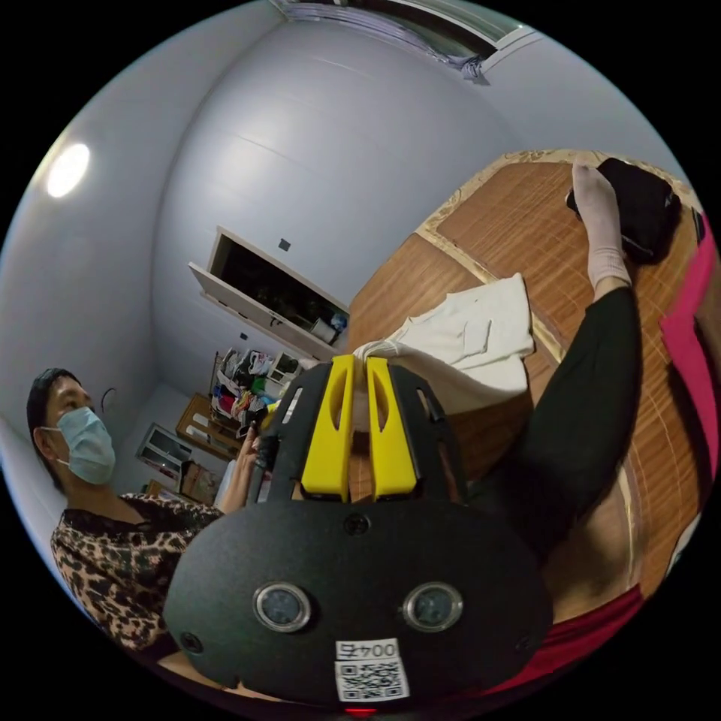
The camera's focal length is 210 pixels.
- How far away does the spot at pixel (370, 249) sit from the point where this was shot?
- Its depth is about 2.28 m.
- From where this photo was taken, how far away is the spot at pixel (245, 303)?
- The depth is 2.41 m.
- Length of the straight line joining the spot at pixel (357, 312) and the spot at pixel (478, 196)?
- About 1.31 m.
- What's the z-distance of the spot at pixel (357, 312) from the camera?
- The depth is 1.79 m.
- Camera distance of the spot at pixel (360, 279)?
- I'd estimate 2.61 m.
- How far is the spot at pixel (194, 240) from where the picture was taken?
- 2.27 m.
